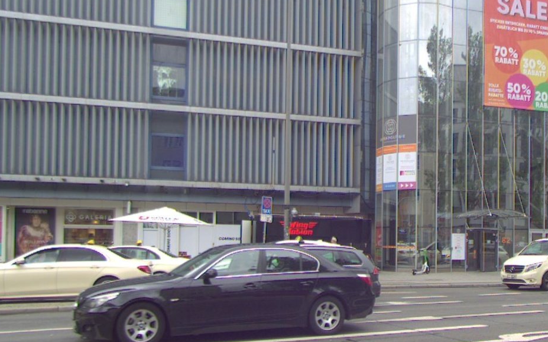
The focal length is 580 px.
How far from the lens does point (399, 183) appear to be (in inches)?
1188

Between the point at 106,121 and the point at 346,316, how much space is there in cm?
2549

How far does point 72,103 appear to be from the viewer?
3295cm

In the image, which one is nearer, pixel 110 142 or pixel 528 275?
pixel 528 275

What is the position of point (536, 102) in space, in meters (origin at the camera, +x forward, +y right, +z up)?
(31.24, 14.61, 3.73)

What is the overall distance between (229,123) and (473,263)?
15.6 m

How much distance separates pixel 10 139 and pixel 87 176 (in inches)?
155

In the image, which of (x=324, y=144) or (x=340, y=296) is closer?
(x=340, y=296)

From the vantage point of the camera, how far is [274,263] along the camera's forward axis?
9.46 m

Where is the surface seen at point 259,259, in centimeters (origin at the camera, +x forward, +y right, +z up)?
(1057, -24, -155)

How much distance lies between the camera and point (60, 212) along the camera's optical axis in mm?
34515

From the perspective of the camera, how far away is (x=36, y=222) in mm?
34107

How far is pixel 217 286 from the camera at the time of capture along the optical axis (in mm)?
8698

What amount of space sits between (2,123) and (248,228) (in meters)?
13.3

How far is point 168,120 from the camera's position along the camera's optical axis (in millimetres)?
33737

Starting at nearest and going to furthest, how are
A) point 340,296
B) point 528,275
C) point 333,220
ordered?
point 340,296 → point 528,275 → point 333,220

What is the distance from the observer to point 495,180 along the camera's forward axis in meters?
30.3

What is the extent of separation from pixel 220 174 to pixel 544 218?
62.3 ft

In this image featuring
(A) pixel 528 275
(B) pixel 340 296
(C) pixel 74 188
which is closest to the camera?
(B) pixel 340 296

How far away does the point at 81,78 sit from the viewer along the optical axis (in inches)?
1303

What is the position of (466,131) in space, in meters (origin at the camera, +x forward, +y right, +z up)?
(34.80, 11.80, 2.36)

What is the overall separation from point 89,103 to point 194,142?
557 centimetres

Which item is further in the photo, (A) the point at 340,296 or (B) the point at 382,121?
(B) the point at 382,121
